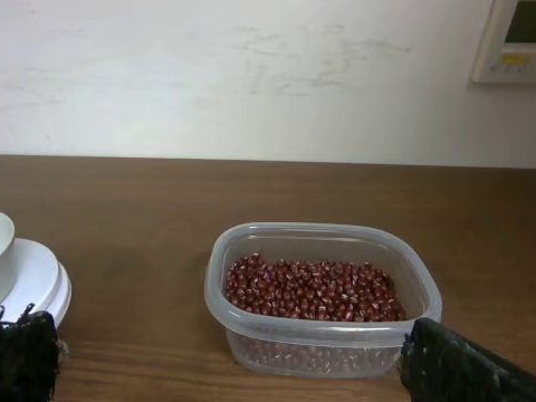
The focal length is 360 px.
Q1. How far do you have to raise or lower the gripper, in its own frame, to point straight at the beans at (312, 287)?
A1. down: 10.6 centimeters

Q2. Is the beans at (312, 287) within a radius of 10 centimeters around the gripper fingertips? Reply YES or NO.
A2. NO

